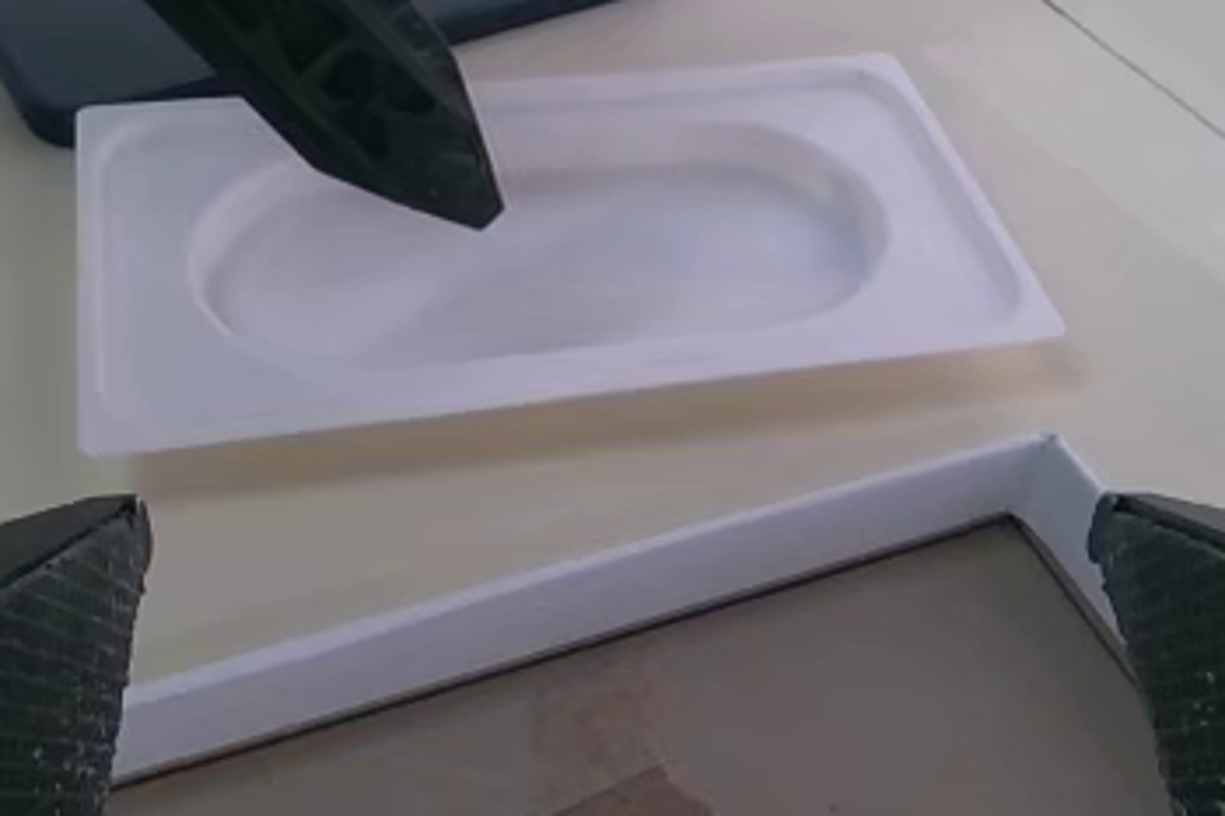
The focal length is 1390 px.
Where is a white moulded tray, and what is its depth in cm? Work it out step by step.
Pixel: (712, 222)
Endpoints: (82, 285), (976, 185)
Apparent size = sqrt((976 - 82)^2 + (285 - 185)^2) = 900 px
True size ≈ 17.5 cm
Distance = focal length * true size / apparent size = 1390 * 17.5 / 900 = 27.0 cm
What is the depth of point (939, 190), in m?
0.284
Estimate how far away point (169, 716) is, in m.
0.186
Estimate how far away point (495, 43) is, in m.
0.320
